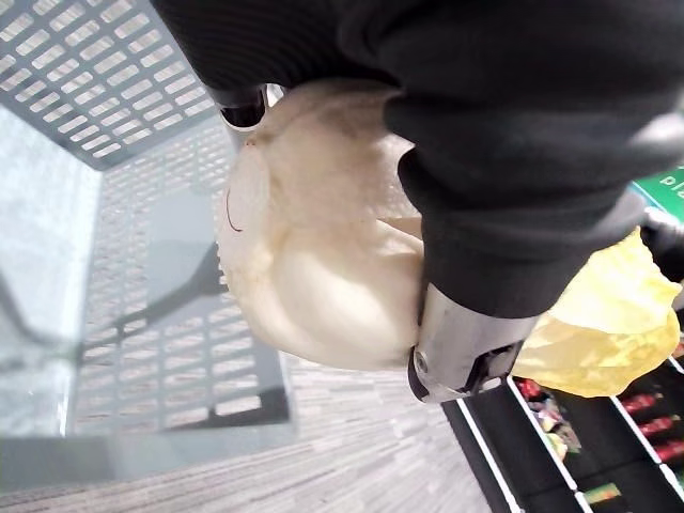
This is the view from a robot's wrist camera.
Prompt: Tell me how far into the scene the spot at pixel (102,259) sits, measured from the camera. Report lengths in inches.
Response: 12.0 inches

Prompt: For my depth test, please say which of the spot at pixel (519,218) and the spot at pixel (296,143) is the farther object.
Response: the spot at pixel (296,143)

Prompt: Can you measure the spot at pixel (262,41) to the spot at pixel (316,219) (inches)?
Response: 1.9 inches

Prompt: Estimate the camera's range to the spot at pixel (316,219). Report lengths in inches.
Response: 3.6 inches

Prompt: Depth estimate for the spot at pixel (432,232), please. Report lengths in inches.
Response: 2.9 inches

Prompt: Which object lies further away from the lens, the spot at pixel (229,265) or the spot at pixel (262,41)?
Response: the spot at pixel (229,265)

